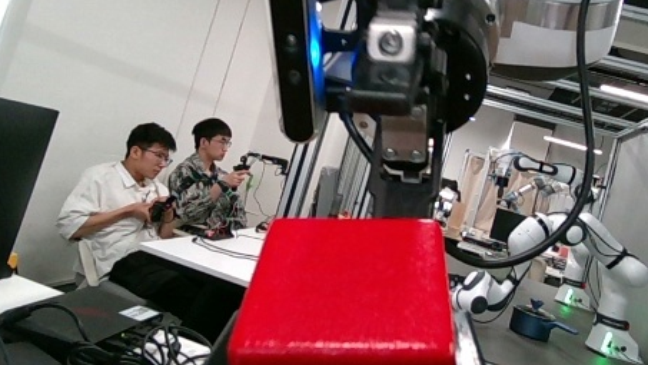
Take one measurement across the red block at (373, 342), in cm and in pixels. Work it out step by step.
Actual size ~ 4.5 cm
Edge pixels: (231, 342), (452, 342)
Size in the image = 452 - 231 = 221 px
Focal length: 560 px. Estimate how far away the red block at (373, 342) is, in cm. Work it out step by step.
Depth = focal length * actual size / size in the image = 560 * 4.5 / 221 = 11.4 cm
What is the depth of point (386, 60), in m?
0.281
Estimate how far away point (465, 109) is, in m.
0.360
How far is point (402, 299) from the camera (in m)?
0.122
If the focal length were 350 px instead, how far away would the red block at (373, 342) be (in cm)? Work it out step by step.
Depth = focal length * actual size / size in the image = 350 * 4.5 / 221 = 7.1 cm
